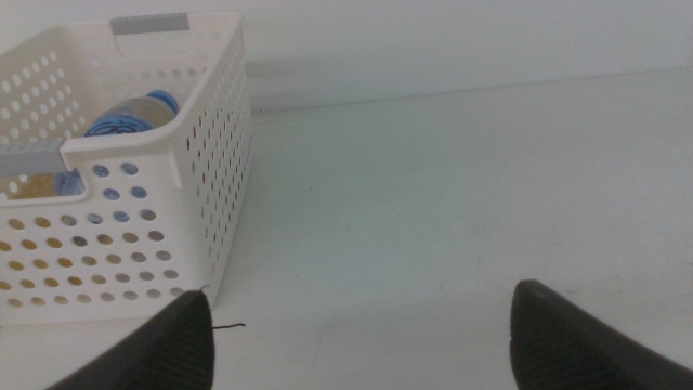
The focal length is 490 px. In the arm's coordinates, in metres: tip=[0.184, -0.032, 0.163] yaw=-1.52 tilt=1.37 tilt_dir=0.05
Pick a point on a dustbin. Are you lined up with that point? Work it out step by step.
Dustbin: pixel (222, 161)
Where the gripper would land, going straight down: below the picture
Error right in the picture ≈ -0.097 m
Error up in the picture ≈ 0.236 m
Picture right, in the arm's axes = (cos(yaw), sin(yaw)) = (cos(-1.52), sin(-1.52)) = (0.051, -0.999)
Picture up, in the arm's axes = (-sin(yaw), cos(yaw)) = (0.999, 0.051)
Move = error right * picture right + error up * picture up = -0.097 * (0.051, -0.999) + 0.236 * (0.999, 0.051) = (0.231, 0.109) m
Goal = tip + move = (0.184, -0.032) + (0.231, 0.109) = (0.415, 0.077) m
Length of the move = sqrt(0.231^2 + 0.109^2) = 0.255 m
Lined up (within 0.02 m)? 0.255 >= 0.02, so no
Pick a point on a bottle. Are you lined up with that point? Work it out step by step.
Bottle: pixel (135, 112)
Where the gripper would land, going straight down: below the picture
Error right in the picture ≈ -0.161 m
Error up in the picture ≈ 0.265 m
Picture right, in the arm's axes = (cos(yaw), sin(yaw)) = (cos(-1.52), sin(-1.52)) = (0.051, -0.999)
Picture up, in the arm's axes = (-sin(yaw), cos(yaw)) = (0.999, 0.051)
Move = error right * picture right + error up * picture up = -0.161 * (0.051, -0.999) + 0.265 * (0.999, 0.051) = (0.257, 0.174) m
Goal = tip + move = (0.184, -0.032) + (0.257, 0.174) = (0.441, 0.142) m
Length of the move = sqrt(0.257^2 + 0.174^2) = 0.310 m
Lined up (within 0.02 m)? 0.310 >= 0.02, so no
